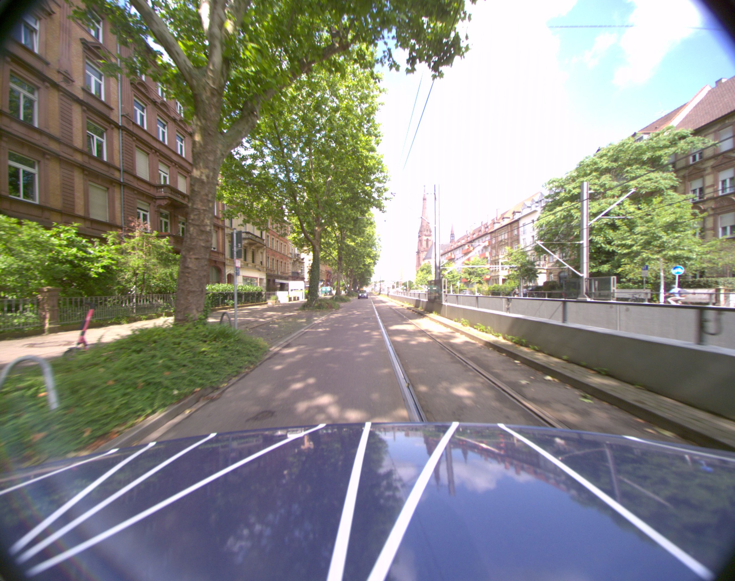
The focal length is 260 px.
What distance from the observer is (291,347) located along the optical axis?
779cm

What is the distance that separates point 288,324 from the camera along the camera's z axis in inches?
486

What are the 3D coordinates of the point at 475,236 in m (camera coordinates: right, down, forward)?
(30.59, -16.37, 74.47)

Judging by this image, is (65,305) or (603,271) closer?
(65,305)

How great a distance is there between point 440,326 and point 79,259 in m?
14.0

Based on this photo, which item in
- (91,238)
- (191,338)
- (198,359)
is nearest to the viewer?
(198,359)

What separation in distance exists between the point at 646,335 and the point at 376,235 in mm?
58665

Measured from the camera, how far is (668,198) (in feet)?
76.9

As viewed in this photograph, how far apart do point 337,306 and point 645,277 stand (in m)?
25.1

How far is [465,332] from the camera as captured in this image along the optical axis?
8819 millimetres

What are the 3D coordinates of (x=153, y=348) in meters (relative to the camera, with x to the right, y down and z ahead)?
(-3.67, 0.93, 4.39)

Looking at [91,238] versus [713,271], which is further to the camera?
[713,271]

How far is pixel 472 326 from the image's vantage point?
29.3 feet

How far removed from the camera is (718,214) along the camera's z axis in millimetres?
22374

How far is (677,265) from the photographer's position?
18.6 metres

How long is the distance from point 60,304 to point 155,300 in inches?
146

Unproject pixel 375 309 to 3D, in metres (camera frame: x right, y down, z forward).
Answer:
(0.48, 1.32, 20.67)

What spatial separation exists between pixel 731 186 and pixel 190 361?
39.4m

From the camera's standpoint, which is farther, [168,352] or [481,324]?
[481,324]

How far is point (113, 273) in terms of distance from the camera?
1095 centimetres

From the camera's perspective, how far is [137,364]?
417 centimetres

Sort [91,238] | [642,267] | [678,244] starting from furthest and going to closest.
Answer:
[642,267], [678,244], [91,238]

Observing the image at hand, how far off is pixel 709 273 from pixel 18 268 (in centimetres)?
4334
